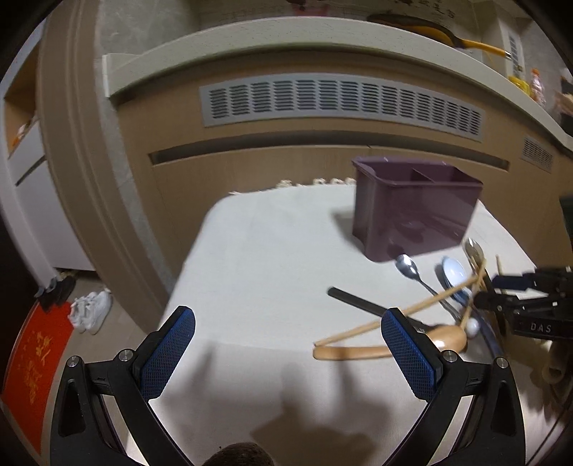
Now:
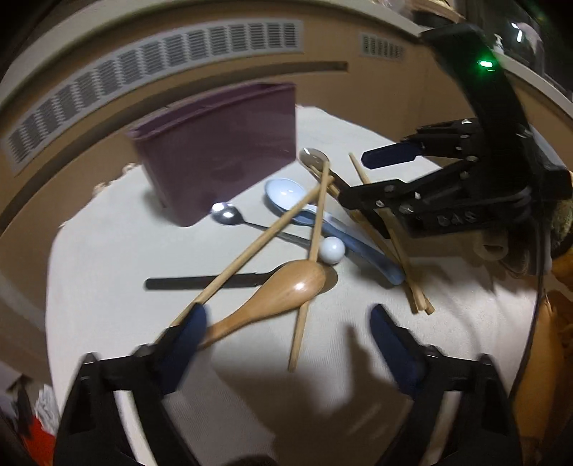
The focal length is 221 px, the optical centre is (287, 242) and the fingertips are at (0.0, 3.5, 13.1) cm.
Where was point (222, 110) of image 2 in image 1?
[440, 189]
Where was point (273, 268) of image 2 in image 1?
[432, 323]
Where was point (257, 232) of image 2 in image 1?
[428, 292]
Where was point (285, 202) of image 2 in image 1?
[452, 279]
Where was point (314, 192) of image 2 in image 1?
[472, 280]
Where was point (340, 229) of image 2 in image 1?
[480, 315]
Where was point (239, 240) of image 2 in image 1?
[413, 292]
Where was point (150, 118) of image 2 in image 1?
[368, 156]
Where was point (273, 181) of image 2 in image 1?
[448, 259]
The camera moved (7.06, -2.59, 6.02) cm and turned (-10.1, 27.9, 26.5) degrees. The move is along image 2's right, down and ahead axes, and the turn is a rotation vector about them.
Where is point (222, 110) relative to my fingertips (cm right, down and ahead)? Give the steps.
In image 1: (440, 189)
Lens distortion: too large to triangulate
Depth by eye ≈ 16.5 cm
Right of the camera ≈ -5.7 cm
Down from the camera ≈ -11.7 cm
Offset = (right, down, depth) - fingertips = (-5.7, -11.7, 16.5) - (0.0, 3.5, 13.1) = (-5.7, -15.2, 3.4) cm
If I closed now, would that point be between the fingertips? no
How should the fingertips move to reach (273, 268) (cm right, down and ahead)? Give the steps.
In image 1: (432, 323)
Lens distortion: too large to triangulate
Depth by eye ≈ 17.5 cm
Right of the camera = (x - centre x) · depth / focal length = (273 - 287) · 17.5 / 221 = -1.1 cm
Down from the camera = (y - centre y) · depth / focal length = (268 - 242) · 17.5 / 221 = 2.1 cm
Offset = (right, down, depth) - fingertips = (-1.1, 2.1, 17.5) - (0.0, 3.5, 13.1) = (-1.1, -1.4, 4.4) cm
If I closed now, would that point be between the fingertips? no
